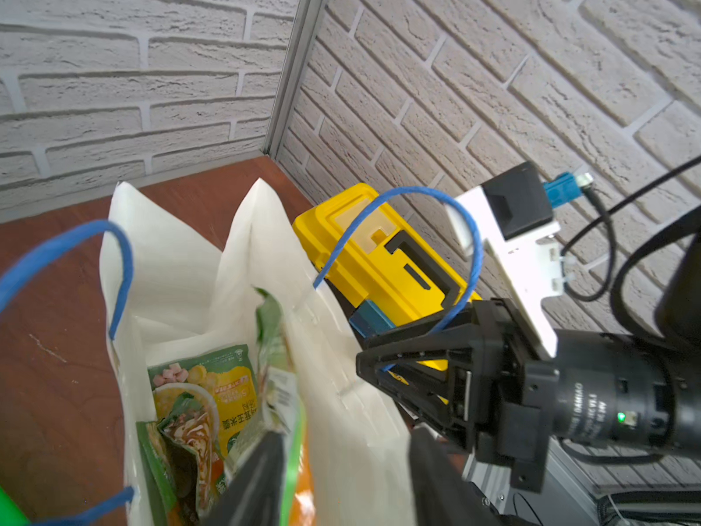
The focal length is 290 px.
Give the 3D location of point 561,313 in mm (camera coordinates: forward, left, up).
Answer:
(489, -351, -79)

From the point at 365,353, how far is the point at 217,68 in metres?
0.52

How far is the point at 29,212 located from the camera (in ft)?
1.37

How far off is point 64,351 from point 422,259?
0.47m

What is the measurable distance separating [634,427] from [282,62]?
0.68 meters

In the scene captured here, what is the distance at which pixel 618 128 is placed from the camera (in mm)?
362

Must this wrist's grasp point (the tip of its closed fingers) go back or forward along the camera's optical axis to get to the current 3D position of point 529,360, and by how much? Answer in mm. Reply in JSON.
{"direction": "forward", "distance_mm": 46}

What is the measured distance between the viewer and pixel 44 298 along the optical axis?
364 mm

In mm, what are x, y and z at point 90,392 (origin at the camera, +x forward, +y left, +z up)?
(336, 301, -140)

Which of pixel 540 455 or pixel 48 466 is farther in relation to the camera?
pixel 48 466

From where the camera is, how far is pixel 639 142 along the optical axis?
0.36 meters

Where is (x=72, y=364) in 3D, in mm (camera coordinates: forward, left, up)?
(342, 326, -112)

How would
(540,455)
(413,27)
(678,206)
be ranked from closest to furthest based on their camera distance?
1. (540,455)
2. (678,206)
3. (413,27)

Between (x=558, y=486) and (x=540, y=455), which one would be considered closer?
(x=540, y=455)

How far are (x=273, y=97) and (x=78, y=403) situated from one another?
57.7 centimetres

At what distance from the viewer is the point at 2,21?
30.1cm

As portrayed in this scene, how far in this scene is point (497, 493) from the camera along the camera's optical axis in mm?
81

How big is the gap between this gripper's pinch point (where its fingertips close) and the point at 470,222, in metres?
0.11

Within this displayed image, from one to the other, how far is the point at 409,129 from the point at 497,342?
450mm

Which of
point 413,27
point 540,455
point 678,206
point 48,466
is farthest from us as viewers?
point 413,27

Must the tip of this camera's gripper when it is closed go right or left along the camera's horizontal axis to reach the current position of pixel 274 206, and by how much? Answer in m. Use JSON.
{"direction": "left", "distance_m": 0.064}

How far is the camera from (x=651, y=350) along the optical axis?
0.16 m

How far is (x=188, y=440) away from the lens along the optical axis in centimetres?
28.5

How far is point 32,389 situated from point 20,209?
252 mm

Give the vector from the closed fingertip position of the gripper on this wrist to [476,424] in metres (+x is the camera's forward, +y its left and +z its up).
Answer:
(0.061, -0.067, -0.029)

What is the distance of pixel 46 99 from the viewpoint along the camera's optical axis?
1.202 feet

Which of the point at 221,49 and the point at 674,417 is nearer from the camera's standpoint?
the point at 674,417
